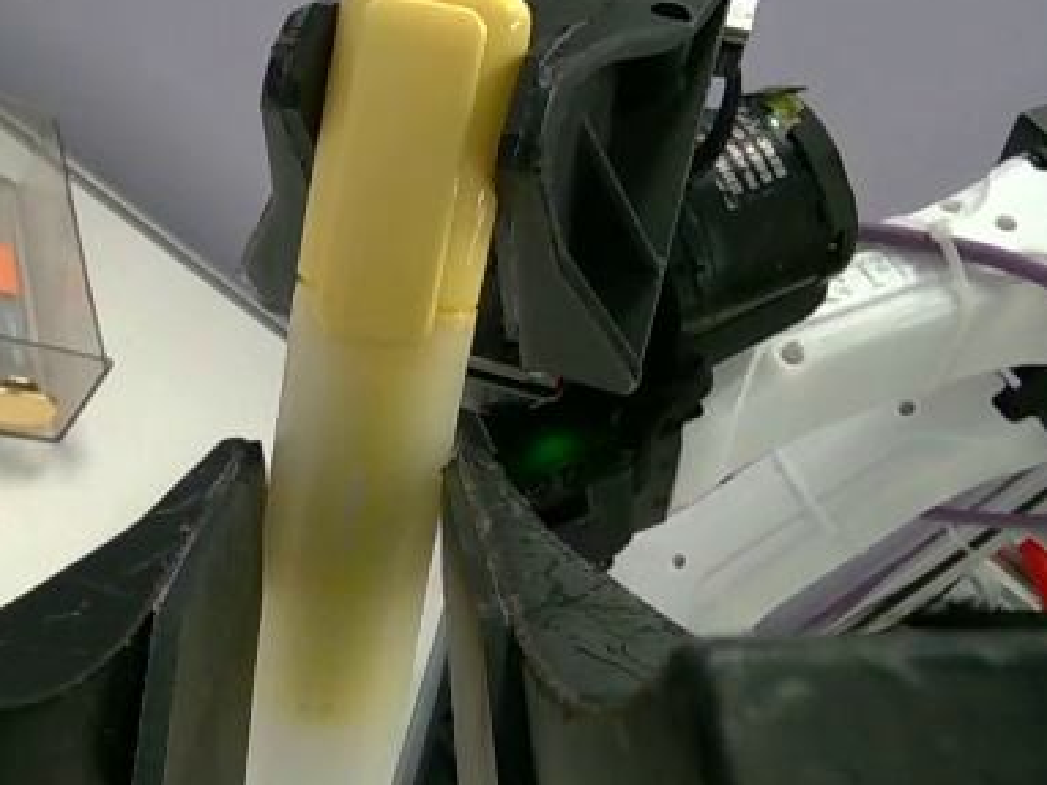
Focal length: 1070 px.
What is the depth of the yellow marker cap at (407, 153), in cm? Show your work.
Actual size ≈ 2.2 cm
Opposite edges: (320, 138), (492, 169)
Apparent size = √((492 - 320)² + (169 - 138)²) = 175 px
Depth = focal length · actual size / apparent size = 1070 · 2.2 / 175 = 13.5 cm
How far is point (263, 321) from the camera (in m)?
0.78
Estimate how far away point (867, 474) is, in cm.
44.8
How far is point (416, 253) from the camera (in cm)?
13.1
